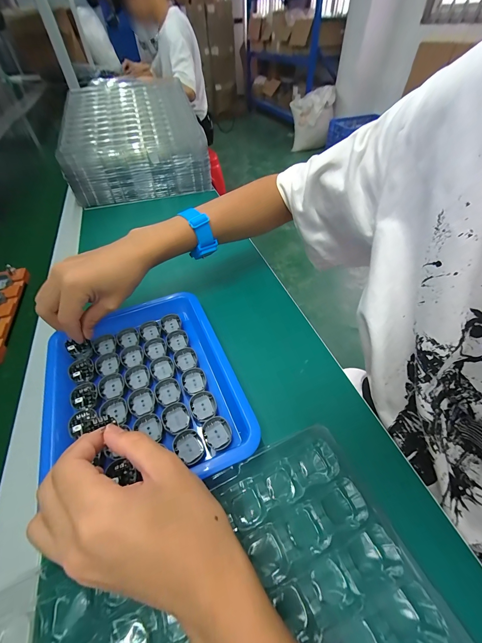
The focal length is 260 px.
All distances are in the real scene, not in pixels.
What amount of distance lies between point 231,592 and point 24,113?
2.37 metres

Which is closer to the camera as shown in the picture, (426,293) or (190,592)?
(190,592)

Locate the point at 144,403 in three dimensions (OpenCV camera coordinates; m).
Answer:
(-0.096, 0.082, 0.259)

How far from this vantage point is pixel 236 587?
0.13 metres

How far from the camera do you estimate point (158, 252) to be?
29.0 centimetres

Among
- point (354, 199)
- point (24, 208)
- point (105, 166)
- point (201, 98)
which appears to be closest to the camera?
point (354, 199)

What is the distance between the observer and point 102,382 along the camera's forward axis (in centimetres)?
27.2

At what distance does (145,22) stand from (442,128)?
2660 millimetres

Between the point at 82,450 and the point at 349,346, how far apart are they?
4.057 feet

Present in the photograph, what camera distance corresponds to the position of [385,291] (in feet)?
0.86

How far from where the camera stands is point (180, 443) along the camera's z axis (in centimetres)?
23.4

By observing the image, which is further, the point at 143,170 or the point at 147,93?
the point at 147,93

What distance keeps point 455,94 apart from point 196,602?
1.120 ft

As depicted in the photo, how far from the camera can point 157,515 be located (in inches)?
5.27

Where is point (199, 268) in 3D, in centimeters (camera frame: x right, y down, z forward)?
(-6.6, -8.3, 41.0)

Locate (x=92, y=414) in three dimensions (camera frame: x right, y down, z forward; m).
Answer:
(-0.142, 0.089, 0.248)

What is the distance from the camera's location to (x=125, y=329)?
0.32 metres

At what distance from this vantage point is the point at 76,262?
25.2 centimetres

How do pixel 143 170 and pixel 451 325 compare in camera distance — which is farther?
pixel 143 170

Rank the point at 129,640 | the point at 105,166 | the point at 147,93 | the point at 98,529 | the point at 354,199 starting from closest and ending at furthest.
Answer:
the point at 98,529, the point at 129,640, the point at 354,199, the point at 105,166, the point at 147,93

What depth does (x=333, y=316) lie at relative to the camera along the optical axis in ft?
4.38

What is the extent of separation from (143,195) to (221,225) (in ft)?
1.20

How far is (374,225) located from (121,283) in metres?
0.27
